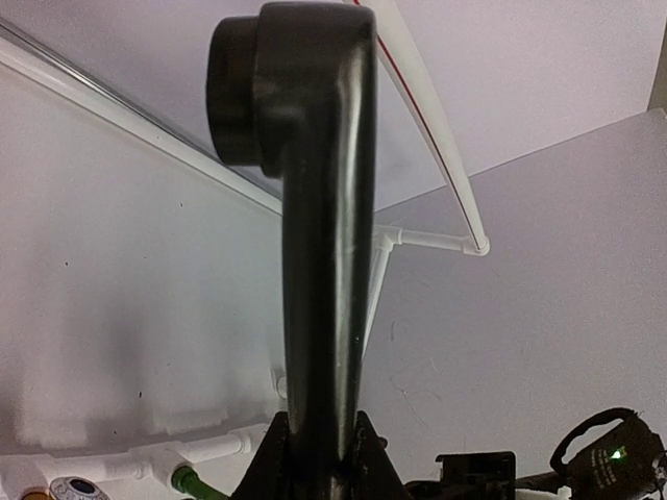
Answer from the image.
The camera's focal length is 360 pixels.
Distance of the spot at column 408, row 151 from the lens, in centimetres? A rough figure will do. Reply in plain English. The spot at column 408, row 151 has a depth from the camera of 70cm.
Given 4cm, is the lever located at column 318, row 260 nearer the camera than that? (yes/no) No.
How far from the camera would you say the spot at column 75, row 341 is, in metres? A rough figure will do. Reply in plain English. Relative to the camera, the spot at column 75, row 341 sits at a depth of 0.28m.
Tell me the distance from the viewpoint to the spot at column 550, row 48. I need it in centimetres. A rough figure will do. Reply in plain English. From the lens, the spot at column 550, row 48 is about 46cm away.
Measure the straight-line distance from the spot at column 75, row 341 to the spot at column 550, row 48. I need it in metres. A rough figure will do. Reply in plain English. Between the spot at column 75, row 341 and the spot at column 550, row 48, the distance is 0.79m.
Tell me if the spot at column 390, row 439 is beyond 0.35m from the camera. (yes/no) Yes.
